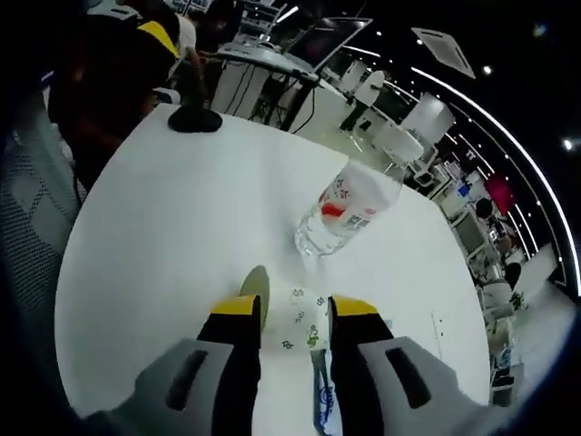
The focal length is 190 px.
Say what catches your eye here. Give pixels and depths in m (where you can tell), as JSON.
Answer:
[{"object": "blue packet", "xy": [322, 400]}, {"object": "clear water bottle", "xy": [350, 207]}, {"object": "white table", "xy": [154, 245], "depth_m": 0.152}, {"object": "white paper cup", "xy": [296, 319], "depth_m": 0.178}]

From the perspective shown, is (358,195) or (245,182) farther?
(245,182)

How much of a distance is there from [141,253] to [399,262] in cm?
40.8

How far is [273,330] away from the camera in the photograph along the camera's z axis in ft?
0.527

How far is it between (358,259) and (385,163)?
0.176 metres

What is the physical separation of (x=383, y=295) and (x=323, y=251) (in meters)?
0.135

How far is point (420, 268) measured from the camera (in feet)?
1.178

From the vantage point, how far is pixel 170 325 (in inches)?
4.62

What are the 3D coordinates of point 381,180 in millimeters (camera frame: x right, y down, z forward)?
(75, -29, 150)

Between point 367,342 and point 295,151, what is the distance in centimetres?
38.0

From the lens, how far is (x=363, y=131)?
433.9 cm

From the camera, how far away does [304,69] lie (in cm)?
41.1

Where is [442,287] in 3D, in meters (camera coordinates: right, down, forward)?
(0.390, 0.191, 0.366)

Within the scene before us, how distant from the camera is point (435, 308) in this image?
0.986 ft

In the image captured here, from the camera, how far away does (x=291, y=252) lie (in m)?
0.230

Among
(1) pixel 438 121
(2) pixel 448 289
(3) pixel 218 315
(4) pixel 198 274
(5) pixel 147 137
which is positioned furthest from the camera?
(1) pixel 438 121

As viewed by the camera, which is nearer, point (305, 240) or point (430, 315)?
point (305, 240)

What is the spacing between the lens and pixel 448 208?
3692mm
